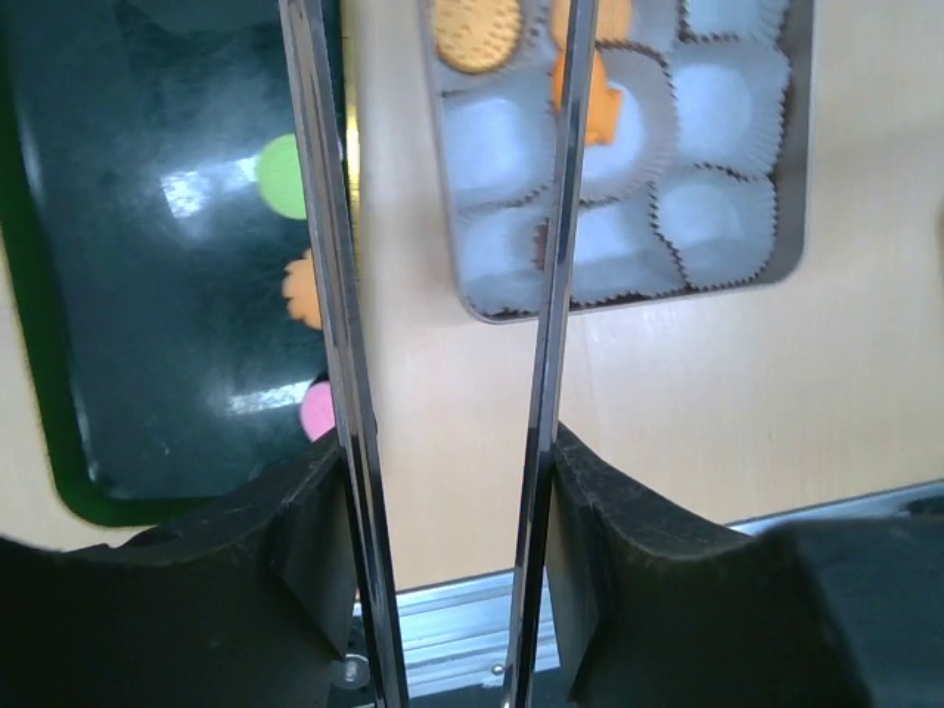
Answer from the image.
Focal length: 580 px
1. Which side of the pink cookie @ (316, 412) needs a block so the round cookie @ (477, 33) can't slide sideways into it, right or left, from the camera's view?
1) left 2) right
2
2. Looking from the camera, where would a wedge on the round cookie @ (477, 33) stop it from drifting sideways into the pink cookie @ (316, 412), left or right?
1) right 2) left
2
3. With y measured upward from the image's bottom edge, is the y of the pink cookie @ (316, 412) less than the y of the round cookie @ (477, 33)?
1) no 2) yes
2
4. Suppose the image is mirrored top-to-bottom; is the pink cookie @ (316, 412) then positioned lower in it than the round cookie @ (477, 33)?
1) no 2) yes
1
